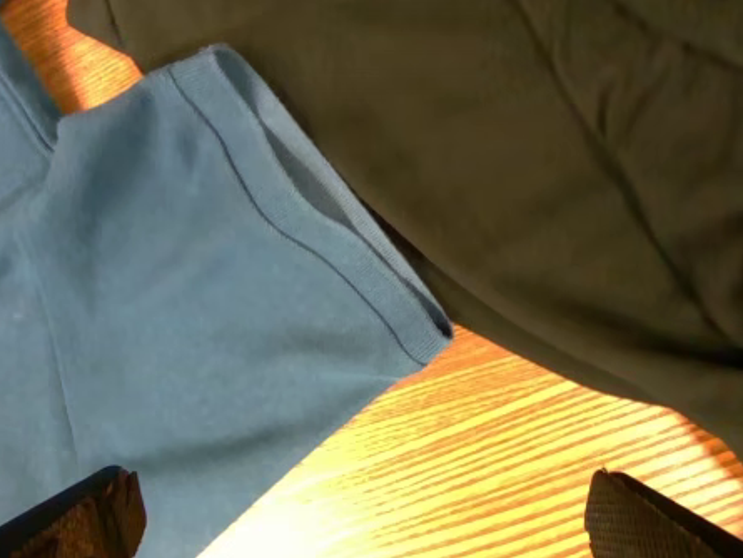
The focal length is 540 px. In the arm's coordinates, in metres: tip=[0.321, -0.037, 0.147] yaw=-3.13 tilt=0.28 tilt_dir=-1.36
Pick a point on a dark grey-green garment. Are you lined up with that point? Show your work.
Dark grey-green garment: pixel (605, 147)
Going straight down, the gripper lands at: (385, 322)
Offset right in the picture ≈ 0.094 m
Offset up in the picture ≈ 0.077 m
Picture right, in the arm's axes = (cos(yaw), sin(yaw)) = (cos(-3.13), sin(-3.13)) = (-1.000, -0.012)
Picture up, in the arm's axes = (-sin(yaw), cos(yaw)) = (0.012, -1.000)
Move = offset right · picture right + offset up · picture up = 0.094 · (-1.000, -0.012) + 0.077 · (0.012, -1.000) = (-0.093, -0.078) m
Target = tip + move = (0.321, -0.037) + (-0.093, -0.078) = (0.228, -0.115) m
Length of the move = √((-0.093)² + (-0.078)²) = 0.121 m
Lined up (within 0.02 m)? 0.121 ≥ 0.02, so no
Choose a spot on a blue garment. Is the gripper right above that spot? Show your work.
Blue garment: pixel (132, 299)
Going straight down, the gripper lands at: (385, 322)
Offset right in the picture ≈ -0.122 m
Offset up in the picture ≈ 0.007 m
Picture right, in the arm's axes = (cos(yaw), sin(yaw)) = (cos(-3.13), sin(-3.13)) = (-1.000, -0.012)
Picture up, in the arm's axes = (-sin(yaw), cos(yaw)) = (0.012, -1.000)
Move = offset right · picture right + offset up · picture up = -0.122 · (-1.000, -0.012) + 0.007 · (0.012, -1.000) = (0.122, -0.006) m
Target = tip + move = (0.321, -0.037) + (0.122, -0.006) = (0.443, -0.043) m
Length of the move = √(0.122² + (-0.006)²) = 0.122 m
Lined up (within 0.02 m)? 0.122 ≥ 0.02, so no
